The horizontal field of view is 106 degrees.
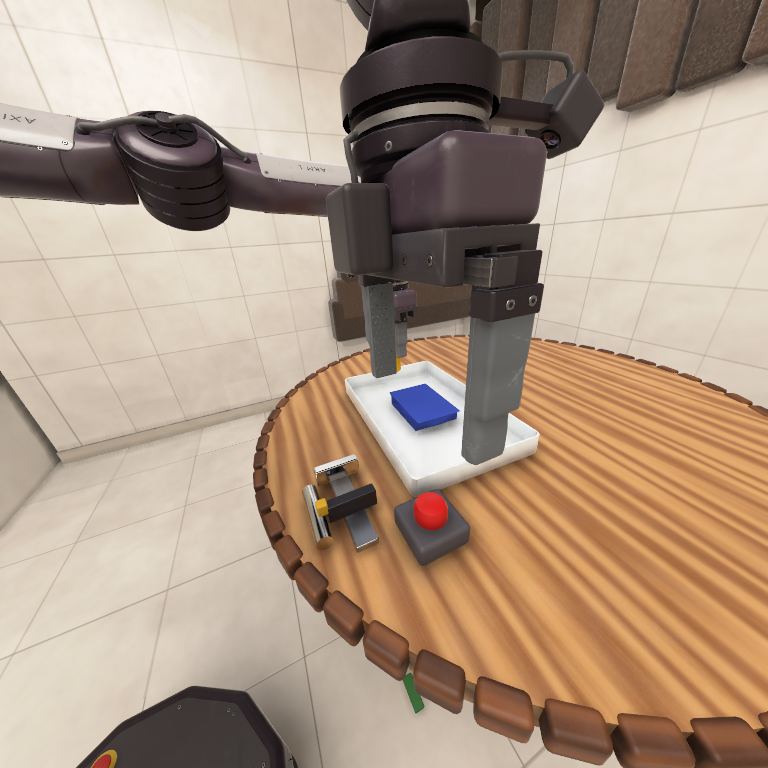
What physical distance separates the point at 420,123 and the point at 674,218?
1913 mm

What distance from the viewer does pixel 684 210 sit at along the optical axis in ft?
4.220

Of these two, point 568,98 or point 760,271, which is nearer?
point 568,98

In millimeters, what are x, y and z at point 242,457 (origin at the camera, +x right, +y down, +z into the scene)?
(-900, 467, 1826)

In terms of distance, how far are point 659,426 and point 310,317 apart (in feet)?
6.718

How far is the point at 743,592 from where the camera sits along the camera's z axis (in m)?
0.364

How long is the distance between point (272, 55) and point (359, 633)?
2525 mm

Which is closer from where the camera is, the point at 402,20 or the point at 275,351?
the point at 402,20

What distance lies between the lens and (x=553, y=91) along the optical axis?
15.0 cm

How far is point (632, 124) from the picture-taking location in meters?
1.375

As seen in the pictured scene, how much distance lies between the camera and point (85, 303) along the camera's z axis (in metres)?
1.649

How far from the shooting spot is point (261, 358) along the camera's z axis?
2170mm

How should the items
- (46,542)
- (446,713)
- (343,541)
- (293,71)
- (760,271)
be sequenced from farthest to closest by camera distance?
(293,71)
(46,542)
(760,271)
(446,713)
(343,541)

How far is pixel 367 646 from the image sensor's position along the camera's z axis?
33.8cm

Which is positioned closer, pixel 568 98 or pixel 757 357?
pixel 568 98

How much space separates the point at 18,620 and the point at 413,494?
5.414 feet

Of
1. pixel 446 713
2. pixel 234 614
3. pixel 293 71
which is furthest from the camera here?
pixel 293 71

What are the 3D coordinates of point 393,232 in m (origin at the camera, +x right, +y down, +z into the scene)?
(0.004, -0.070, 0.133)

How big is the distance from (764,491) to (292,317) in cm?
223.9

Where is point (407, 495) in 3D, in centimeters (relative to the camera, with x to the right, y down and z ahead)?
(4.4, 20.8, 53.6)

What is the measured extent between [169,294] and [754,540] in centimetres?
246.0

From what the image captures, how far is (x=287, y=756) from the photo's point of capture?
626 millimetres

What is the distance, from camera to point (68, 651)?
968mm
